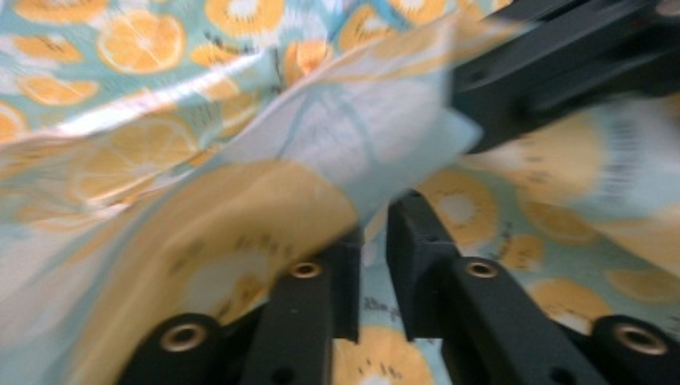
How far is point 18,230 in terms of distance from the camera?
137 mm

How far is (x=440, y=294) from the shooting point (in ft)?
0.241

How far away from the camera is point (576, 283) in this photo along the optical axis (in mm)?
165

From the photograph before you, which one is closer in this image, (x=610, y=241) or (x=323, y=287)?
(x=323, y=287)

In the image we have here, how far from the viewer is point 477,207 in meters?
0.181

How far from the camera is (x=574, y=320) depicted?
0.508 ft

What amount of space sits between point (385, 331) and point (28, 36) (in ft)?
0.793

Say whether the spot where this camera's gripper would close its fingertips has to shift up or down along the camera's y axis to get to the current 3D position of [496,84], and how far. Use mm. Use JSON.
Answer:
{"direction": "up", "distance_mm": 28}

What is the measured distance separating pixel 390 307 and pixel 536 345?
10.1 cm

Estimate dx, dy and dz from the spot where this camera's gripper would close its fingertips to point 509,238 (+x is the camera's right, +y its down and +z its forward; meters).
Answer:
(0.075, 0.015, 0.060)

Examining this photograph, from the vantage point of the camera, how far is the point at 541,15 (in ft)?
0.223

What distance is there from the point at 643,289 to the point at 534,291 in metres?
0.056

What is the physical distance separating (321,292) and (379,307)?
8.8 centimetres

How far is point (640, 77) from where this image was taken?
6.6 cm

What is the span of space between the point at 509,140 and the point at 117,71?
0.668ft

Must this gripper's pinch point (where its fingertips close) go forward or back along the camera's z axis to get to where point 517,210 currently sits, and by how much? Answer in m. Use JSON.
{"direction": "forward", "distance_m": 0.070}

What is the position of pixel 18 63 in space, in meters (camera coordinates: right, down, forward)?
(-0.167, -0.067, 0.180)

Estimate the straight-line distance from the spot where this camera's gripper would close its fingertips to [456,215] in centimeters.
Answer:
8.0

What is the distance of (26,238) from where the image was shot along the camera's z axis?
0.432 feet

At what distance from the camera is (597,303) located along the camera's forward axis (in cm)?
16.0

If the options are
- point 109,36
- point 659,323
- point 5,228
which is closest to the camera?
point 5,228

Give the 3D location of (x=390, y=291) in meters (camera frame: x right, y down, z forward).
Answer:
(0.022, 0.042, 0.149)

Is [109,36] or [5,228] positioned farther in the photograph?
[109,36]

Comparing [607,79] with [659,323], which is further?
[659,323]

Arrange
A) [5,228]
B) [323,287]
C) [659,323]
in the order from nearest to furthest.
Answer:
[323,287], [5,228], [659,323]

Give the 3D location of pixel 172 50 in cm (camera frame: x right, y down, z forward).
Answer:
(-9.9, -8.4, 20.4)

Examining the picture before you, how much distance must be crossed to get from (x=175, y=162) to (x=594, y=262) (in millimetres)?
211
